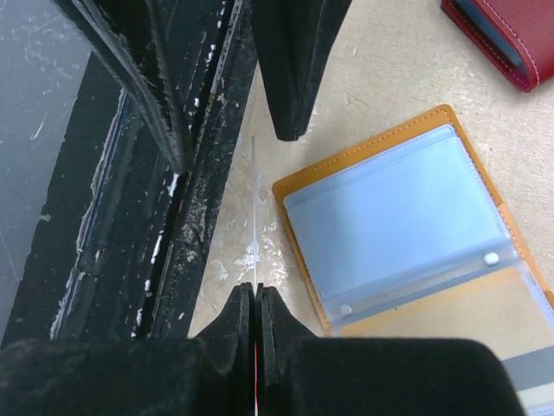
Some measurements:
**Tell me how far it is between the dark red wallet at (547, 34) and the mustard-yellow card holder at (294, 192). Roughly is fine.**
14 centimetres

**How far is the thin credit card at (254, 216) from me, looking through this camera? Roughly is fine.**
23 centimetres

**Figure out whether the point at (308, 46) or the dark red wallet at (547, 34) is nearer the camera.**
the point at (308, 46)

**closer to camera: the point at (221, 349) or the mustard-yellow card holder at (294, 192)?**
the point at (221, 349)

